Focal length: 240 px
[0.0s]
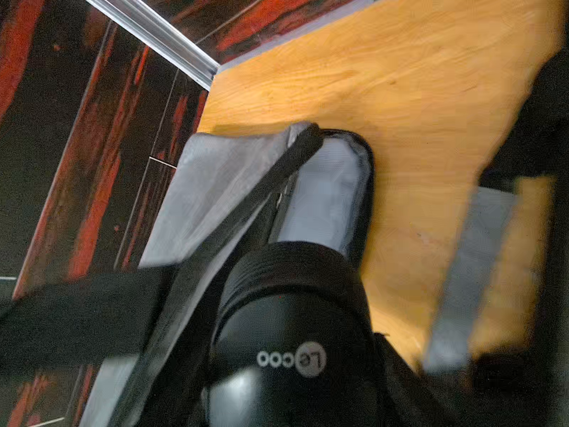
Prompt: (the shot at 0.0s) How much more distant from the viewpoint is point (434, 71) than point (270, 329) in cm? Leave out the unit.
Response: 9.8

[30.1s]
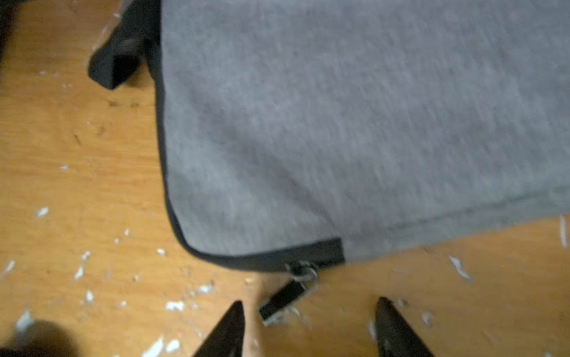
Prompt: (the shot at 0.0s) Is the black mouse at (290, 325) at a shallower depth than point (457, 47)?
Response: yes

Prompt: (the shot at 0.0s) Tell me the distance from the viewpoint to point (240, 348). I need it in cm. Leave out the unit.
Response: 7.3

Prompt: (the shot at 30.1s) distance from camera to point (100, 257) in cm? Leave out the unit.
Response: 13.0

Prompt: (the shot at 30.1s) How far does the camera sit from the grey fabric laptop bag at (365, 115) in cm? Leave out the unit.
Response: 9.9

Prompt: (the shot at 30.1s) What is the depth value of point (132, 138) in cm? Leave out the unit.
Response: 14.4

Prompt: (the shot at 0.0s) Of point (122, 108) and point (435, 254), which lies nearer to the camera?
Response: point (435, 254)

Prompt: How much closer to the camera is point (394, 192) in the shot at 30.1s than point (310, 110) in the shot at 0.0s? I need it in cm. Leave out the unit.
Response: 15.6

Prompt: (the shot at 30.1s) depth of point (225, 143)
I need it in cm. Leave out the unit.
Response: 10.8

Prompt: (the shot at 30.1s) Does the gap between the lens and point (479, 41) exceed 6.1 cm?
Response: yes

